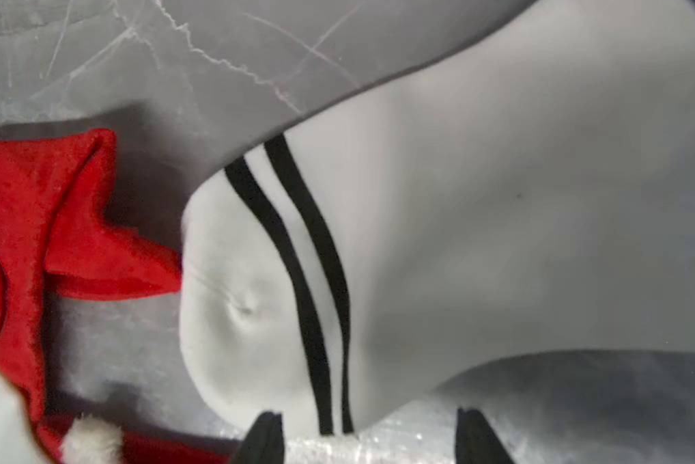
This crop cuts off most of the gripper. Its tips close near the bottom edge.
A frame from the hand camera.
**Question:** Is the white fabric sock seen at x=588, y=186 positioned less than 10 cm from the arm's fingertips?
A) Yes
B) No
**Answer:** A

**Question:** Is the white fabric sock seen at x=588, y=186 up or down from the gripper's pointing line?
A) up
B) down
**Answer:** A

